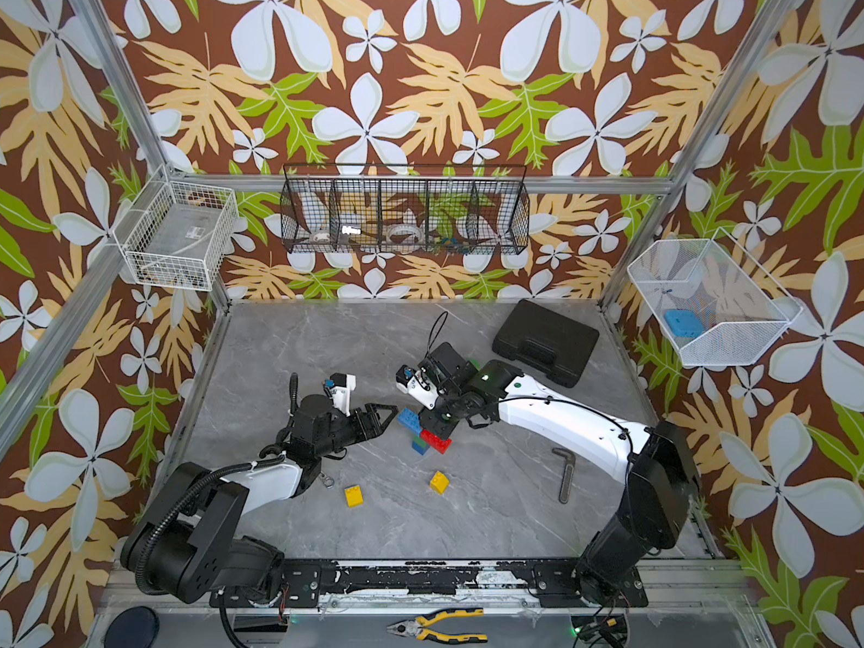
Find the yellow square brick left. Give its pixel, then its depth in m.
(354, 494), 0.846 m
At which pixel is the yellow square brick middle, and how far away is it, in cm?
(440, 482), 86.8 cm
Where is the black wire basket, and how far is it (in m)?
(482, 210), 0.990 m
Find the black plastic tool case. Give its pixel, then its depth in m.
(533, 331), 1.104 m
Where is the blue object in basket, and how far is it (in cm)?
(684, 324), 82.5 cm
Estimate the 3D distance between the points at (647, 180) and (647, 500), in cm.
83.3
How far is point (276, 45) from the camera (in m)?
0.75
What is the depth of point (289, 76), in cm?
79.1
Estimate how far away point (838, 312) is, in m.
0.59
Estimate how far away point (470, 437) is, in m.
0.95
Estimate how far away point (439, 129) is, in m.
0.87
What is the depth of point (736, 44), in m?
0.75
